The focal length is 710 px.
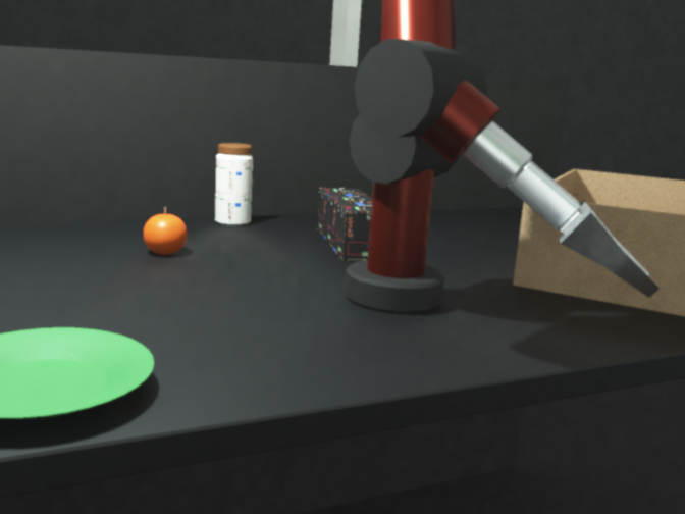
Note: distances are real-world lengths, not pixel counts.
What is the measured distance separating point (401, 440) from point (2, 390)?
55.16 inches

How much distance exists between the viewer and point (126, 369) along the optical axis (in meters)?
0.586

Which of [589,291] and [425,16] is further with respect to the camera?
[589,291]

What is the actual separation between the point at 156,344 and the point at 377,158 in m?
0.311

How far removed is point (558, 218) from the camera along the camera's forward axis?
0.656 metres

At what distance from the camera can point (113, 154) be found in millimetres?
1341

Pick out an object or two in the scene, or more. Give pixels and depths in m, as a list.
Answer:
- plate [36,372]: 0.585 m
- jar [233,185]: 1.173 m
- box [346,221]: 1.006 m

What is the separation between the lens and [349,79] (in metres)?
1.521

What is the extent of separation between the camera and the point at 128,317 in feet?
2.424

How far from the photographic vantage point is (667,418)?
7.955 feet

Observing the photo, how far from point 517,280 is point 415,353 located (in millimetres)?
310

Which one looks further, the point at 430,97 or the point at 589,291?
the point at 589,291

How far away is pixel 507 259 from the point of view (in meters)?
1.096

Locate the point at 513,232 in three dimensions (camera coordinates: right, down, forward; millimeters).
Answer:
(307, -45, 1302)

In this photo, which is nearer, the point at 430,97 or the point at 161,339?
the point at 430,97

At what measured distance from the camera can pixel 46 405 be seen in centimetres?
53.2

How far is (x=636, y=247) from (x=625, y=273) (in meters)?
0.269

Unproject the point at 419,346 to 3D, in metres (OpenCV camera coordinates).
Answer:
(0.077, 0.089, 0.718)
